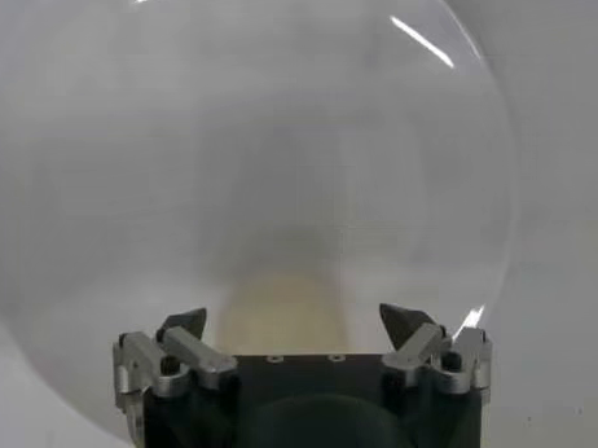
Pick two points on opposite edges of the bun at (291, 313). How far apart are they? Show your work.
Actual size ≈ 7.8 cm
Edges: (220, 313), (343, 313)
Apparent size = 343 - 220 = 123 px
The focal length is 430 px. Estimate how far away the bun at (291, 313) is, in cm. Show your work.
Distance = focal length × actual size / apparent size = 430 × 7.8 / 123 = 27.3 cm
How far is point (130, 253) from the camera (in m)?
0.250
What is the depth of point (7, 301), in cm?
22.6
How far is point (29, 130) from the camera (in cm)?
22.9
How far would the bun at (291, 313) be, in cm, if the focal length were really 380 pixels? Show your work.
Distance = focal length × actual size / apparent size = 380 × 7.8 / 123 = 24.1 cm
